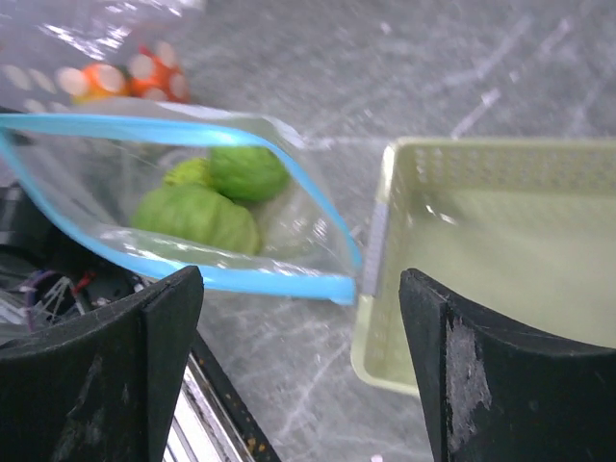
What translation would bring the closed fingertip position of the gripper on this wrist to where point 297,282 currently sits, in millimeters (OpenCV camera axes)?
(-7, 15, 74)

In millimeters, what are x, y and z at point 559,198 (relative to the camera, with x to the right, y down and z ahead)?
(232, -28, 356)

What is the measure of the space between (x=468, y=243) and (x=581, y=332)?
117 millimetres

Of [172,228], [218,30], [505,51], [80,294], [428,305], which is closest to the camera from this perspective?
[428,305]

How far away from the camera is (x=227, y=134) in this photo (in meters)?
0.206

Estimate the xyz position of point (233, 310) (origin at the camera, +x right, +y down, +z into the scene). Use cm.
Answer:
(-9.2, 9.2, 42.6)

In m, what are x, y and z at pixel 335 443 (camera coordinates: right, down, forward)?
(0.019, 0.198, 0.346)

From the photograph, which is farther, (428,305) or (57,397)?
(428,305)

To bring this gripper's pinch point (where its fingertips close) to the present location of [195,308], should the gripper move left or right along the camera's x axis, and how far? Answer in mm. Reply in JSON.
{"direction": "left", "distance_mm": 40}

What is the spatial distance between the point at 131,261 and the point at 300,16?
48.0 cm

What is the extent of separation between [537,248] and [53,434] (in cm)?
37.8

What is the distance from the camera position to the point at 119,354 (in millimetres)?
83

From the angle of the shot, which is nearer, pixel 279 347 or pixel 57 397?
pixel 57 397

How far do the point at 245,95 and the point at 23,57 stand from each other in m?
0.257

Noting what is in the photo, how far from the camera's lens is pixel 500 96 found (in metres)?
0.414

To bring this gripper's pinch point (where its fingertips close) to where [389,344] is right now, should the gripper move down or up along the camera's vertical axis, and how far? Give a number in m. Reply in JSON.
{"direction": "down", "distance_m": 0.092}

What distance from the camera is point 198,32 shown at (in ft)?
2.050

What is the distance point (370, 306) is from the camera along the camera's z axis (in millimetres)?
295

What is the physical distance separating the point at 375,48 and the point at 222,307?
14.96 inches

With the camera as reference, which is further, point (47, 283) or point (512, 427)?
point (47, 283)

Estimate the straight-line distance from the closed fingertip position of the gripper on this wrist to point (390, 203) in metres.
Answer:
0.193

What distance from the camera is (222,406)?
405 millimetres

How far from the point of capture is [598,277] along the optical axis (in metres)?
0.324

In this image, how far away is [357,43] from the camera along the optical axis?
1.663 feet

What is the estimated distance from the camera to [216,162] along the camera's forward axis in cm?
32.0

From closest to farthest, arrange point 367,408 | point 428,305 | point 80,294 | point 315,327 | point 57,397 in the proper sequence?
point 57,397
point 428,305
point 367,408
point 315,327
point 80,294

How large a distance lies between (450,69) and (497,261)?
0.238 metres
